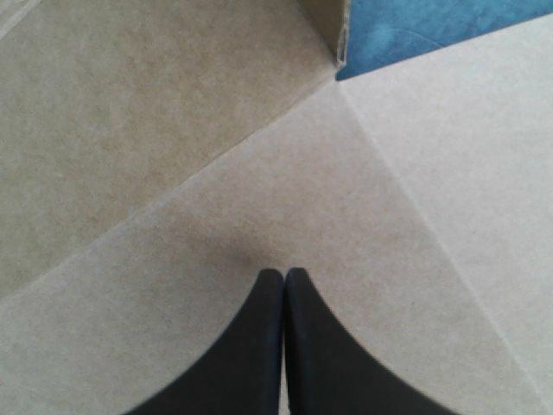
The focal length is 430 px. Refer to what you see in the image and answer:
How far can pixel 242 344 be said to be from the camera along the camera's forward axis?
8.1 cm

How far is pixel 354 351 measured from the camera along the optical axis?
78 millimetres

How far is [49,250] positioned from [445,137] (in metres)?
0.144

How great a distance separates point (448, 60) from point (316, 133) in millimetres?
46

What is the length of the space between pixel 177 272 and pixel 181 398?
0.092 meters

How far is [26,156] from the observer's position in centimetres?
16.3

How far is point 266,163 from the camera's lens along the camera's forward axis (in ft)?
0.460

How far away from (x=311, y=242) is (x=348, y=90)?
5.2 cm

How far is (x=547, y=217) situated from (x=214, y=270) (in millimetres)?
112

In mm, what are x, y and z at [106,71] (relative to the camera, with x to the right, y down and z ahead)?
(-61, -42, 155)

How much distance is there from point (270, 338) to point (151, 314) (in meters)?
0.088

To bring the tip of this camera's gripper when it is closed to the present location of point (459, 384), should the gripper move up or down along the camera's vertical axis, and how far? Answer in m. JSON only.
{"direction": "down", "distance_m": 0.039}

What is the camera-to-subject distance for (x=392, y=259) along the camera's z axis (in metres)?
0.144

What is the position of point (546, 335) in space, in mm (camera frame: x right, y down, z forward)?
(93, 51, 147)

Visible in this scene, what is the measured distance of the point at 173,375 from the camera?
0.540 ft

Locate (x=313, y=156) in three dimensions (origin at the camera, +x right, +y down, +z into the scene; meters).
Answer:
(0.012, -0.010, 0.138)

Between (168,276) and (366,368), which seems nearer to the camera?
(366,368)

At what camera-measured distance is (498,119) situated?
13.5 cm

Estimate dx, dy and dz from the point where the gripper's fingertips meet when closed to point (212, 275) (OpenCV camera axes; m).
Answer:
(-0.024, -0.001, 0.030)

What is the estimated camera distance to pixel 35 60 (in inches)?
6.51

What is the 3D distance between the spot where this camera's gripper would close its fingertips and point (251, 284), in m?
0.031

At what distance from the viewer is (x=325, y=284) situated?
149 mm

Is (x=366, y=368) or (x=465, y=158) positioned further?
(x=465, y=158)

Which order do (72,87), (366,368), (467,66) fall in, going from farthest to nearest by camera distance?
(72,87), (467,66), (366,368)

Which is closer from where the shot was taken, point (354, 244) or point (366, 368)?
point (366, 368)

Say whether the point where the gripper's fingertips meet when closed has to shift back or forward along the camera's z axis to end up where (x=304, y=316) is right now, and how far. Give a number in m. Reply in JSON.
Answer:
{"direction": "back", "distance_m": 0.031}

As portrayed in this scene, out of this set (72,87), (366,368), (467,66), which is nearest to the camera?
(366,368)
